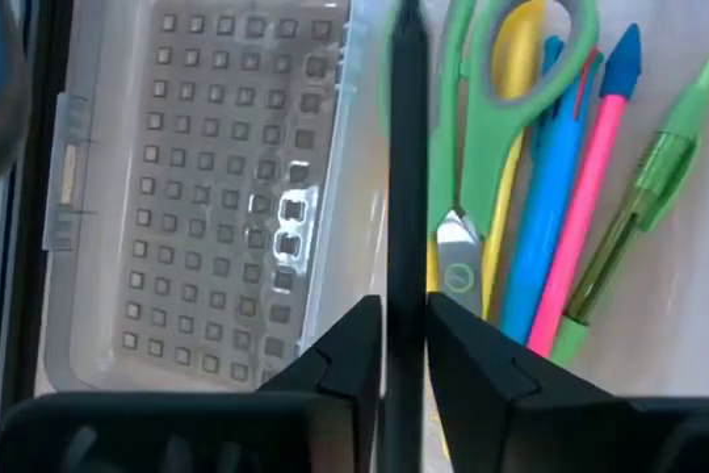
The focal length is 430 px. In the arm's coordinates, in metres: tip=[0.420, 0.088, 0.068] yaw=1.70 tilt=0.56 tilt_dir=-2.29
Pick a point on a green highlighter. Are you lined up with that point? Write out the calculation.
Green highlighter: at (653, 185)
Spot straight below the gripper: (406, 315)
Error right in the picture: about 0.068 m
Error up in the picture: about 0.039 m
Picture right, in the arm's axes = (cos(yaw), sin(yaw)) = (cos(1.70), sin(1.70)) = (-0.129, 0.992)
Picture up, in the arm's axes = (-sin(yaw), cos(yaw)) = (-0.992, -0.129)
Move = error right * picture right + error up * picture up = 0.068 * (-0.129, 0.992) + 0.039 * (-0.992, -0.129) = (-0.047, 0.062) m
Target = tip + move = (0.420, 0.088) + (-0.047, 0.062) = (0.373, 0.150) m
Distance to move = sqrt((-0.047)^2 + 0.062^2) = 0.078 m
Lined up (within 0.02 m)? 0.078 >= 0.02, so no
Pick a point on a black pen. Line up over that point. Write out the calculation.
Black pen: at (403, 197)
Spot straight below the gripper: (406, 315)
Error right in the picture: about 0.003 m
Error up in the picture: about 0.029 m
Picture right, in the arm's axes = (cos(yaw), sin(yaw)) = (cos(1.70), sin(1.70)) = (-0.129, 0.992)
Picture up, in the arm's axes = (-sin(yaw), cos(yaw)) = (-0.992, -0.129)
Move = error right * picture right + error up * picture up = 0.003 * (-0.129, 0.992) + 0.029 * (-0.992, -0.129) = (-0.029, -0.001) m
Target = tip + move = (0.420, 0.088) + (-0.029, -0.001) = (0.391, 0.087) m
Distance to move = sqrt((-0.029)^2 + (-0.001)^2) = 0.029 m
Lined up before moving (within 0.02 m)? 0.029 >= 0.02, so no
